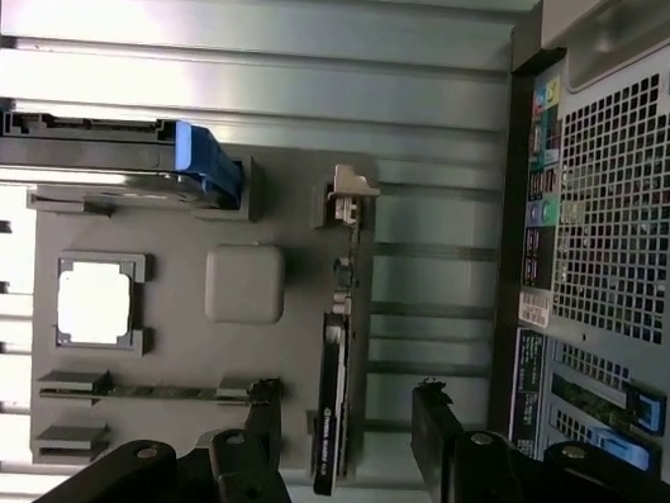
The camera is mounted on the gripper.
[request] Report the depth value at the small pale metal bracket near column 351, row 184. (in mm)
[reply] About 204 millimetres from the camera.
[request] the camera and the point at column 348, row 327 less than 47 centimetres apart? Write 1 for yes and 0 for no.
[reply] 1
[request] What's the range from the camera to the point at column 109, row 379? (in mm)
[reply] The depth is 315 millimetres.
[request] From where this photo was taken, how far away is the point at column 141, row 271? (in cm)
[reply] About 30.5 centimetres from the camera.
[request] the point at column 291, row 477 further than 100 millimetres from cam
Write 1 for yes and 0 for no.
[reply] 1
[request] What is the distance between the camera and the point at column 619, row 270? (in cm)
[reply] About 22.5 centimetres.
